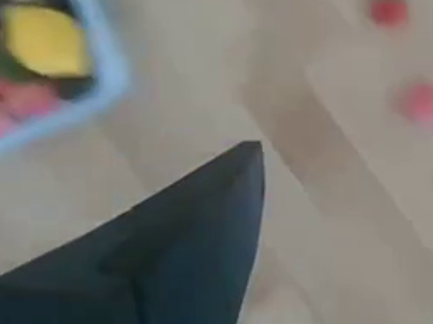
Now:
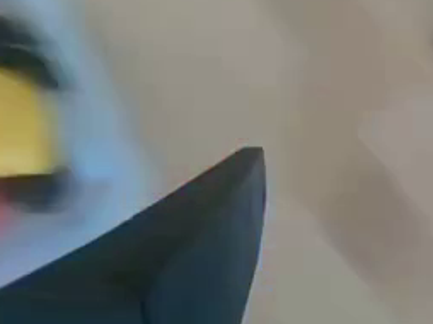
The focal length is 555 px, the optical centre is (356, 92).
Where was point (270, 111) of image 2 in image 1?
[233, 51]
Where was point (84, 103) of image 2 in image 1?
[111, 39]
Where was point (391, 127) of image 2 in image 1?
[322, 67]
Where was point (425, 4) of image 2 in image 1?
out of view
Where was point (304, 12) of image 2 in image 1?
out of view
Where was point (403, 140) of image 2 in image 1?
[331, 78]
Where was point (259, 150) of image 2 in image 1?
on the gripper
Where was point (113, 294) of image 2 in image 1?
on the gripper
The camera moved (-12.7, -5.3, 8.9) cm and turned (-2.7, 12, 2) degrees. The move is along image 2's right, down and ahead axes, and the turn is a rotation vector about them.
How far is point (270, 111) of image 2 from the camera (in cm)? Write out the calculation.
Match in image 1: (233, 51)
Lens distortion: small
With the camera's turn undone = (233, 51) rotated by (2.7, -12, -2) degrees = (100, 27)
Disparity in x = 100 - 270 = -170 px
Pixels from centre = 100 - 356 = -256 px
Depth = (focal length * move right - pixels from centre * move ahead) / disparity = (555 * (-12.7) - (-256) * 8.9) / (-170) = (-7048.5 - (-2278.4)) / (-170) = -4770.1 / (-170) = 28.1 cm
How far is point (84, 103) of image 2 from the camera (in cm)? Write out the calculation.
Match in image 1: (111, 39)
Lens distortion: small
With the camera's turn undone = (111, 39) rotated by (2.7, -12, -2) degrees = (-49, 16)
Disparity in x = -49 - 84 = -133 px
Pixels from centre = -49 - 356 = -405 px
Depth = (focal length * move right - pixels from centre * move ahead) / disparity = (555 * (-12.7) - (-405) * 8.9) / (-133) = (-7048.5 - (-3604.5)) / (-133) = -3444 / (-133) = 25.9 cm
